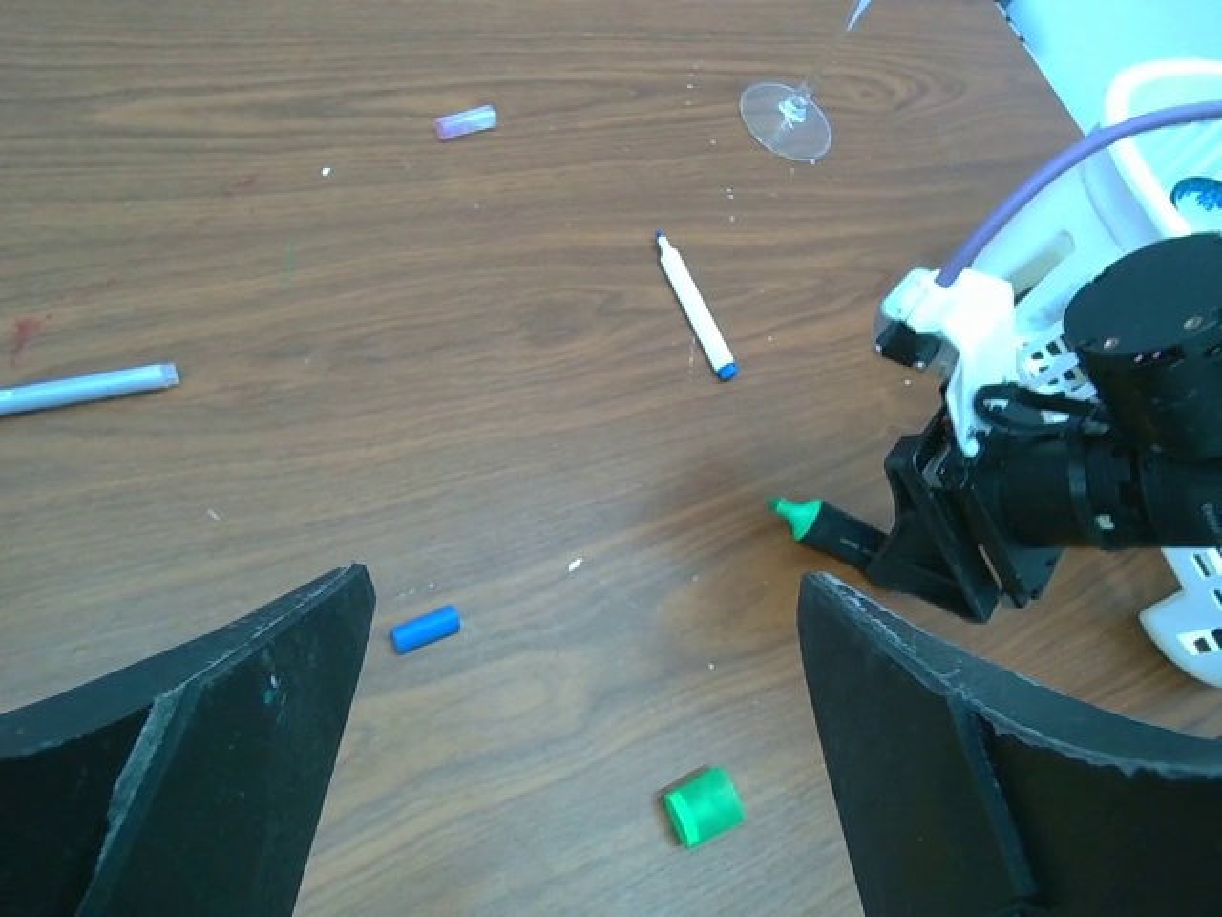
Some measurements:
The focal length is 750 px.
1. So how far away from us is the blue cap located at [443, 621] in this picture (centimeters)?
34.6 cm
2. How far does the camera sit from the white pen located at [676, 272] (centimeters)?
47.7 cm
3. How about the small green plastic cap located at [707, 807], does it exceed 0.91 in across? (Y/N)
Y
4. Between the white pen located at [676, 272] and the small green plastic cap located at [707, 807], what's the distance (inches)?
12.3 in
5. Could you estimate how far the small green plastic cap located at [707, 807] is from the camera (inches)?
13.6 in
